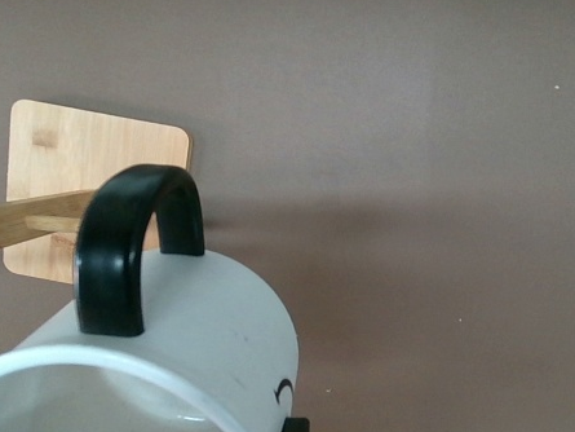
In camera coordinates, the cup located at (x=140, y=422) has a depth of 20.0 cm.
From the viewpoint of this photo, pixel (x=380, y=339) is 46.6 cm away.
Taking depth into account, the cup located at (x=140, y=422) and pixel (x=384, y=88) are 33.9 cm apart.
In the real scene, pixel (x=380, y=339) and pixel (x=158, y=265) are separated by 34.8 cm, point to point.
